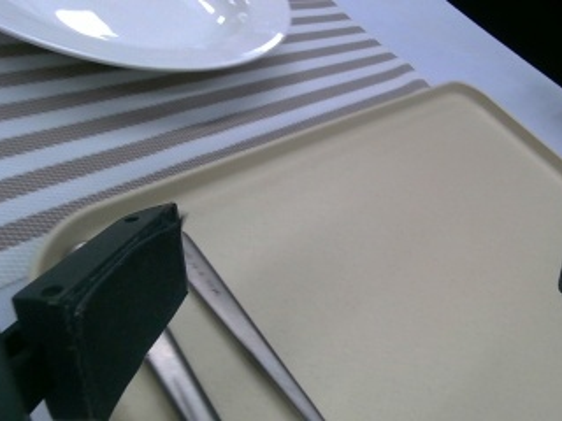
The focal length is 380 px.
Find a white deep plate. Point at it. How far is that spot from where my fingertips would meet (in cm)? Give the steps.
Where the fingertips would meet: at (365, 217), depth ~ 11.2 cm
White deep plate: at (139, 34), depth ~ 24.6 cm
Ahead = object depth - fingertip depth = 24.6 - 11.2 = 13.4 cm
Right of the fingertips ~ -13.5 cm
Down from the fingertips ~ -11.7 cm
Distance = sqrt(ahead**2 + right**2 + down**2) = sqrt(13.4**2 + (-13.5)**2 + (-11.7)**2) = 22.3 cm
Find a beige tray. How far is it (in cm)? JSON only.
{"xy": [380, 227], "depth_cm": 22.4}
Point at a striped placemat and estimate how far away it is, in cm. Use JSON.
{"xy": [79, 128], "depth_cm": 19.2}
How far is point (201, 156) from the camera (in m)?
0.210
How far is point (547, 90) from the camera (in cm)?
48.2
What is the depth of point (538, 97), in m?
0.457
